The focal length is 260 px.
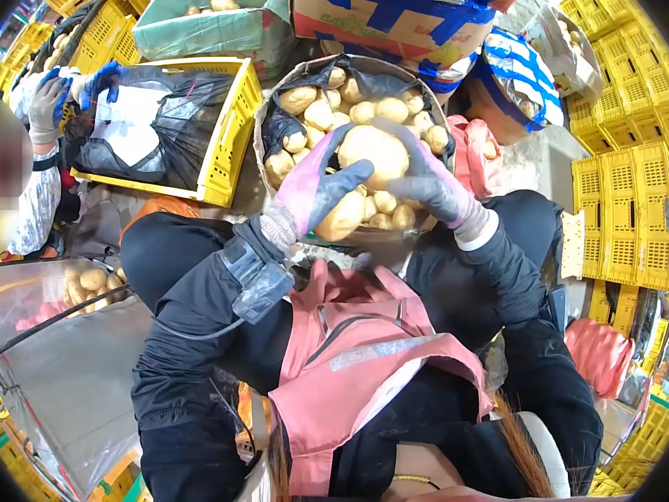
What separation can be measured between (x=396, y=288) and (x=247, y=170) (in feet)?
1.90

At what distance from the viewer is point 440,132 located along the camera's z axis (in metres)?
0.52

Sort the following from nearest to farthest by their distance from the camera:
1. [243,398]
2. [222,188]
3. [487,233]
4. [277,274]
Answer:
1. [277,274]
2. [487,233]
3. [243,398]
4. [222,188]

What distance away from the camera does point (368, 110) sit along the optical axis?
572mm

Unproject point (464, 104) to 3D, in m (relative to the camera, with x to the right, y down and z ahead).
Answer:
(0.479, -0.530, 0.738)

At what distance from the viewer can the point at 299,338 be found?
41.5 cm

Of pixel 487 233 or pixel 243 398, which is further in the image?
pixel 243 398

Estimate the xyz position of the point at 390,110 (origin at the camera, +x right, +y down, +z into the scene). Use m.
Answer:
(0.133, -0.331, 0.530)

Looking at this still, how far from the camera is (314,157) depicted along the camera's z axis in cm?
29.3

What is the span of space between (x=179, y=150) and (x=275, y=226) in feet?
1.34

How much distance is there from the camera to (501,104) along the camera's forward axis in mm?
578

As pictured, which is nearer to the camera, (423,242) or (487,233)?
(487,233)

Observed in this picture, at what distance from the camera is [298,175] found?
287mm

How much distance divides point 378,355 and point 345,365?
43 millimetres

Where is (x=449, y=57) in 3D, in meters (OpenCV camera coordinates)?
(0.273, -0.452, 0.429)

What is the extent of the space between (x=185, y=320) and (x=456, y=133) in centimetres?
78.8

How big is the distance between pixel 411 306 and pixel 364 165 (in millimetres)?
315

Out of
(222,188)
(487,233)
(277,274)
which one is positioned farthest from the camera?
(222,188)

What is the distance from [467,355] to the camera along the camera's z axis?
0.881 ft

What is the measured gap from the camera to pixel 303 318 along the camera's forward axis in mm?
448

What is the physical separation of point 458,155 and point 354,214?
0.51 metres

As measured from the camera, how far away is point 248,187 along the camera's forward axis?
0.78 metres

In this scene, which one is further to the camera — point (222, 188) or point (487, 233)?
point (222, 188)
